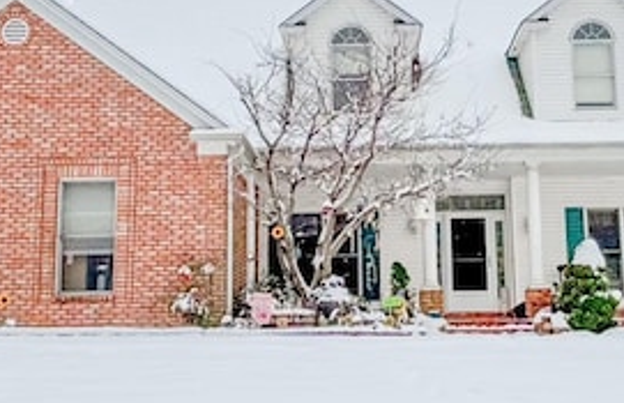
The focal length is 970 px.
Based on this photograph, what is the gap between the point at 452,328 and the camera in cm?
1451

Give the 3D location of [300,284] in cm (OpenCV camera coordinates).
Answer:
(-16, 120, 1443)

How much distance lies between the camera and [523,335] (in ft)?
43.0

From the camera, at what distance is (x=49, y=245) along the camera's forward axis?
14.7m

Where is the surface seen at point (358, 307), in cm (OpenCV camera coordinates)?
(70, 158, 1483)

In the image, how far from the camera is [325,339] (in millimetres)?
11212

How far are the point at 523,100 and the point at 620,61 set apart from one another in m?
1.88

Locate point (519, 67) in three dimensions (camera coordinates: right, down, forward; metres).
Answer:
(4.01, -2.57, 18.39)

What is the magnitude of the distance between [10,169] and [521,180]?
8.76 meters

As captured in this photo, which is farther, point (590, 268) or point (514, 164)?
point (514, 164)

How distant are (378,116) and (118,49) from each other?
4.01 meters

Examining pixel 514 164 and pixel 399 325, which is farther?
pixel 514 164

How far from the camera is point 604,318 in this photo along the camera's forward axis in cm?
1351

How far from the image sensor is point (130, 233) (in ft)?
47.8

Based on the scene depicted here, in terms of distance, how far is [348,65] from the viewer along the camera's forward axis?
1722 cm

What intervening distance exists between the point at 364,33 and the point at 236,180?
393cm

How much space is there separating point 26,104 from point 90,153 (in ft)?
4.02

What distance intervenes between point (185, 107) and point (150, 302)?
289 centimetres

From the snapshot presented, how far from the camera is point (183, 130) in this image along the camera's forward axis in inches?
573

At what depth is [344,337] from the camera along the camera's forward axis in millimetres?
11610
